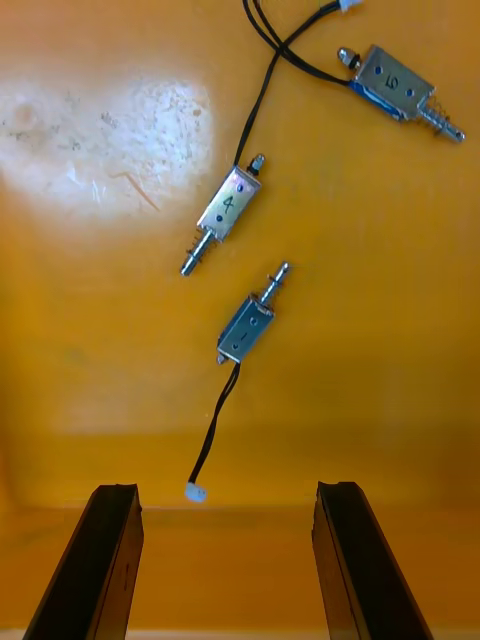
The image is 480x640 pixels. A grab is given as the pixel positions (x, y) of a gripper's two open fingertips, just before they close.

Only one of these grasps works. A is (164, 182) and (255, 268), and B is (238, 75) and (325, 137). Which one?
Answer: A

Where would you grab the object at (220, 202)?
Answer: [[186, 192], [252, 239]]

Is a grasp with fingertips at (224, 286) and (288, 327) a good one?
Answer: Yes

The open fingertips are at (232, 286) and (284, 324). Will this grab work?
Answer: Yes

